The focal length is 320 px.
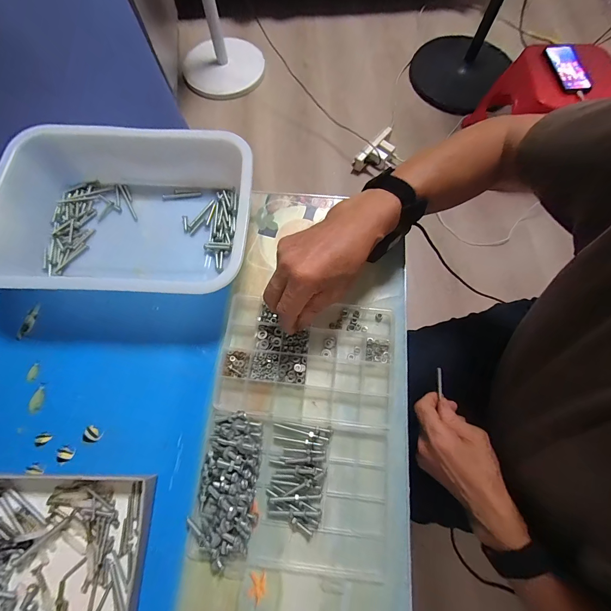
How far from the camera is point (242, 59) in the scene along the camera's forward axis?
1178 mm

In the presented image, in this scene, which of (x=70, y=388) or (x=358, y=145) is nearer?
(x=70, y=388)

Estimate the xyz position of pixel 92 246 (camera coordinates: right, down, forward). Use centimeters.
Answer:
(-27.0, -7.5, 40.5)

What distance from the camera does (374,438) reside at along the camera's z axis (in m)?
0.34

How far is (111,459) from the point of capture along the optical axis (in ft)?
1.08

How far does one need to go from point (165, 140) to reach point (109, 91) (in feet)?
1.52

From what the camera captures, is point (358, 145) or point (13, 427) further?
point (358, 145)

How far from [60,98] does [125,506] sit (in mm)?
715

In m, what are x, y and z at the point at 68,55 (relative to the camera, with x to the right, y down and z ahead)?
(-0.453, -0.478, 0.612)

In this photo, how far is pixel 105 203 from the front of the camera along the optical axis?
42.2 cm

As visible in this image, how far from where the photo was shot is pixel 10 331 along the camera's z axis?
0.37 meters

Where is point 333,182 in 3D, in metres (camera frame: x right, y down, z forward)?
(0.093, -0.419, 1.086)

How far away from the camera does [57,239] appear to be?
402mm

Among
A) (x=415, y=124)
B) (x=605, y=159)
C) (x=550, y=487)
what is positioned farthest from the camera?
(x=415, y=124)

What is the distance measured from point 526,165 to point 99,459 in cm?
51.0

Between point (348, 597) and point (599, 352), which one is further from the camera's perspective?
point (348, 597)

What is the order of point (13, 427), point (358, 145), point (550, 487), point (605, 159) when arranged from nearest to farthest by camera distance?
1. point (605, 159)
2. point (550, 487)
3. point (13, 427)
4. point (358, 145)

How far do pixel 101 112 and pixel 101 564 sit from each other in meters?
0.78

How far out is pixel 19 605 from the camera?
0.28 m

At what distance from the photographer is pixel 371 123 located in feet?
3.74

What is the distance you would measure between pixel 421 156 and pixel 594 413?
28.0 cm

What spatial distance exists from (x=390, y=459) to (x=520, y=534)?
133mm

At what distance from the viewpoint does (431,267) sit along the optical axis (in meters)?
0.87
